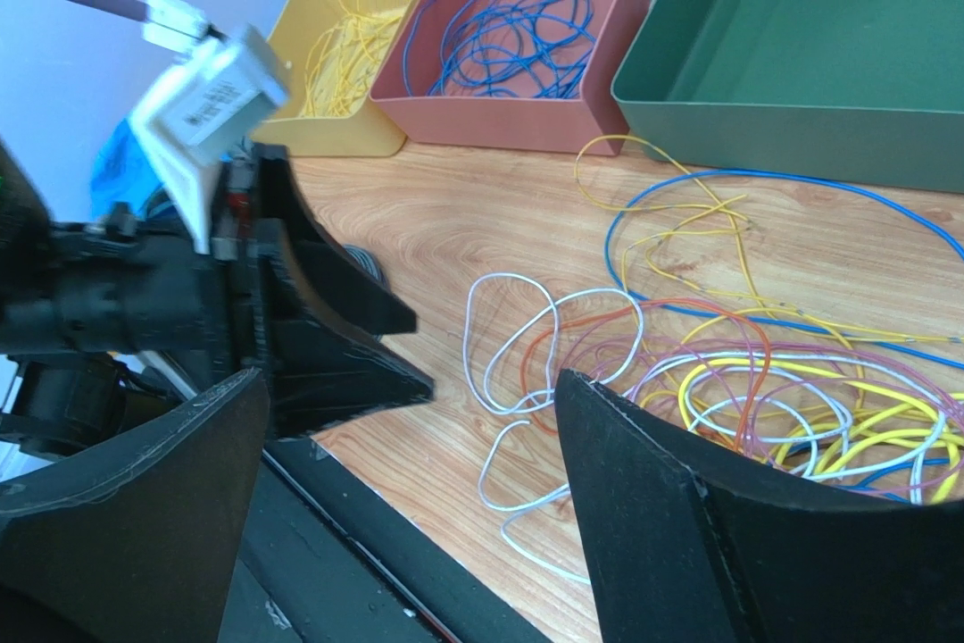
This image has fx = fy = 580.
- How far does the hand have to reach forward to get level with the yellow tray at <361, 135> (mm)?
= 351
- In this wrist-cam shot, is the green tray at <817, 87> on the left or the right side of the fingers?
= right
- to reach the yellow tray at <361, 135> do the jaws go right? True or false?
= False
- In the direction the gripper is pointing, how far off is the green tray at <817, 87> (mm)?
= 213
